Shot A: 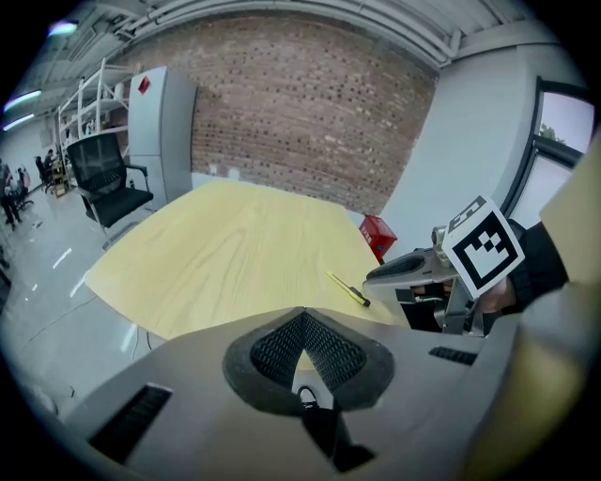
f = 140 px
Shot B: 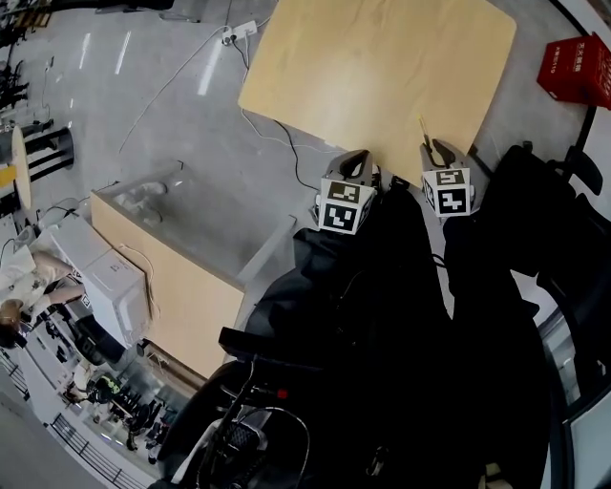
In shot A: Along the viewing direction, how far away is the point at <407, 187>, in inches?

53.9

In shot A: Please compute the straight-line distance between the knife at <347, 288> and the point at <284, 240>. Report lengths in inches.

6.5

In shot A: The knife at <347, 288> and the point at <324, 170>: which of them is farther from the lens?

point at <324, 170>

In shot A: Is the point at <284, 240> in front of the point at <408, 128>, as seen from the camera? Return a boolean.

true

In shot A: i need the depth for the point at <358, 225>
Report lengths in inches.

75.5

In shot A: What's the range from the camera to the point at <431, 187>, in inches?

40.6

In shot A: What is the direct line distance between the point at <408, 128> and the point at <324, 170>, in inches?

43.9

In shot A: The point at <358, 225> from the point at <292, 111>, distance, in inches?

63.6

